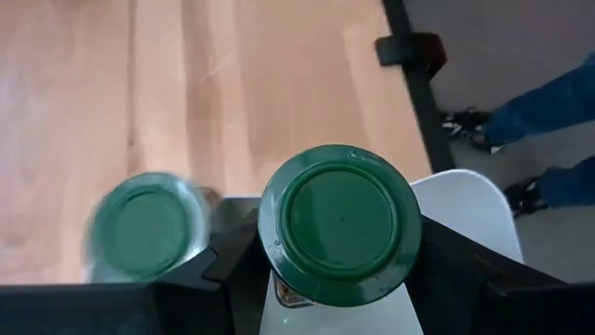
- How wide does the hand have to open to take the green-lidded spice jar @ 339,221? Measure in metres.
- 0.04 metres.
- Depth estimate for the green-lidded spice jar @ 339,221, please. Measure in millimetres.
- 79 millimetres.
